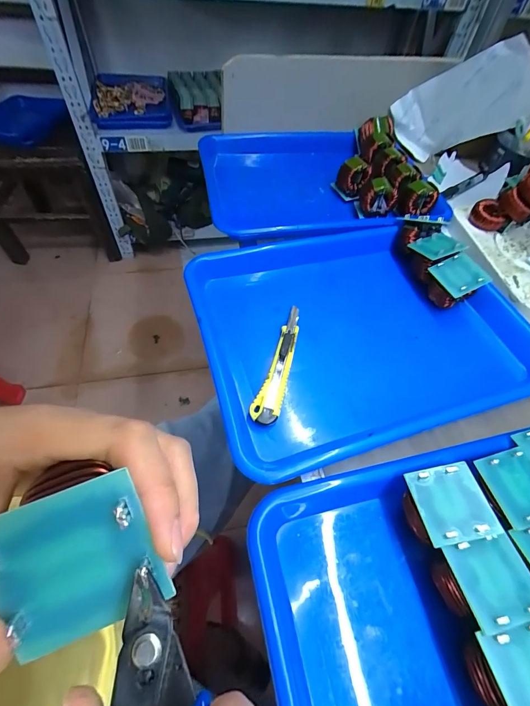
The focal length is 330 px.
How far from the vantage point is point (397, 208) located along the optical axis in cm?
47.9

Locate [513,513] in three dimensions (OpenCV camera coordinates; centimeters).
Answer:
(16.8, 10.8, 22.6)

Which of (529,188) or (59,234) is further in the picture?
(59,234)

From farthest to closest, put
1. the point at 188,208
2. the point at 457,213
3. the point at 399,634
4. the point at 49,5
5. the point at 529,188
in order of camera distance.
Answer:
the point at 188,208 → the point at 49,5 → the point at 457,213 → the point at 529,188 → the point at 399,634

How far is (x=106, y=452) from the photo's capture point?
110 mm

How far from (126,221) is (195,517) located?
143.6cm

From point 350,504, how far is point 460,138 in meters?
0.647

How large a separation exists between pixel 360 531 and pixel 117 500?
209 millimetres

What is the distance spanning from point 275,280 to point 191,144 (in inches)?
36.99

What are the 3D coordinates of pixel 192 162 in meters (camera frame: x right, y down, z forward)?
(-0.297, -0.786, 1.348)

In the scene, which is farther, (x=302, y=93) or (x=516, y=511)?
(x=302, y=93)

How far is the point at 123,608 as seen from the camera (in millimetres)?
104

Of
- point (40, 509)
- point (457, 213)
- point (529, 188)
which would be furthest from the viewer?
point (457, 213)

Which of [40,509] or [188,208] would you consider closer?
[40,509]

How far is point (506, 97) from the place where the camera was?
508 mm

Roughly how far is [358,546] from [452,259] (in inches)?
12.20

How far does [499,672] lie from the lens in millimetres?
181

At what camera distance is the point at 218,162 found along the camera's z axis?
55.8 cm

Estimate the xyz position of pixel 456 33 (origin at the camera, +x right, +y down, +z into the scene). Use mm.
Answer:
(598, -997, 1005)

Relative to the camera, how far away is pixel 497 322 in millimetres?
366

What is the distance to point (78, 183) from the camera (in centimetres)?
120.0

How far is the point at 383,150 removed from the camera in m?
0.500

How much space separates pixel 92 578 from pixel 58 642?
0.79 inches
